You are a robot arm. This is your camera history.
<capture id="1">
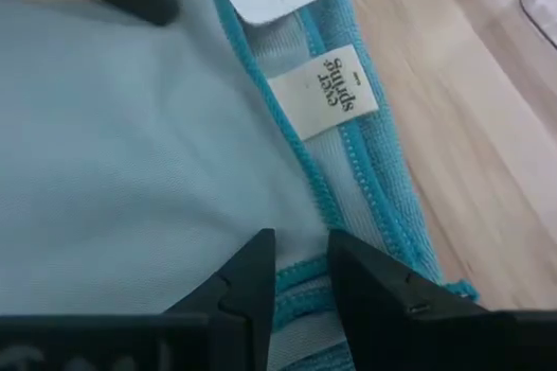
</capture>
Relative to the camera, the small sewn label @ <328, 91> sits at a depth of 12cm.
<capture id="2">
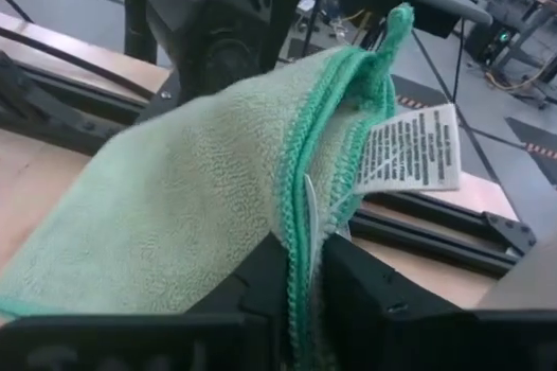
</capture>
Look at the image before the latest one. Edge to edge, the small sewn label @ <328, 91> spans 3cm.
